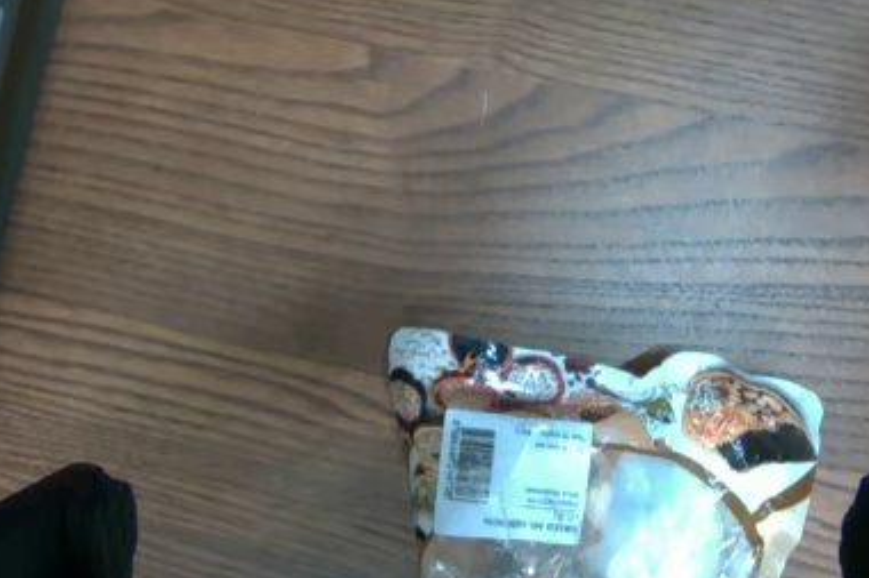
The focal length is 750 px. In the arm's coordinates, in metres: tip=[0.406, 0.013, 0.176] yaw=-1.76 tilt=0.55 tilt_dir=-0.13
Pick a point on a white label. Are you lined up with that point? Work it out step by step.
White label: at (513, 460)
Spot straight below the gripper: (496, 391)
Offset right in the picture: about 0.005 m
Offset up in the picture: about -0.021 m
Picture right, in the arm's axes = (cos(yaw), sin(yaw)) = (cos(-1.76), sin(-1.76)) = (-0.188, -0.982)
Picture up, in the arm's axes = (-sin(yaw), cos(yaw)) = (0.982, -0.188)
Move = offset right * picture right + offset up * picture up = 0.005 * (-0.188, -0.982) + (-0.021) * (0.982, -0.188) = (-0.022, -0.001) m
New position = tip + move = (0.406, 0.013) + (-0.022, -0.001) = (0.384, 0.012) m
Length of the move = sqrt((-0.022)^2 + (-0.001)^2) = 0.022 m
Lined up (within 0.02 m)? 0.022 >= 0.02, so no
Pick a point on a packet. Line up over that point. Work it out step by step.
Packet: at (609, 483)
Spot straight below the gripper: (496, 391)
Offset right in the picture: about 0.037 m
Offset up in the picture: about -0.031 m
Picture right, in the arm's axes = (cos(yaw), sin(yaw)) = (cos(-1.76), sin(-1.76)) = (-0.188, -0.982)
Picture up, in the arm's axes = (-sin(yaw), cos(yaw)) = (0.982, -0.188)
Move = offset right * picture right + offset up * picture up = 0.037 * (-0.188, -0.982) + (-0.031) * (0.982, -0.188) = (-0.037, -0.031) m
New position = tip + move = (0.406, 0.013) + (-0.037, -0.031) = (0.369, -0.018) m
Length of the move = sqrt((-0.037)^2 + (-0.031)^2) = 0.048 m
Lined up to begin with (within 0.02 m)? 0.048 >= 0.02, so no
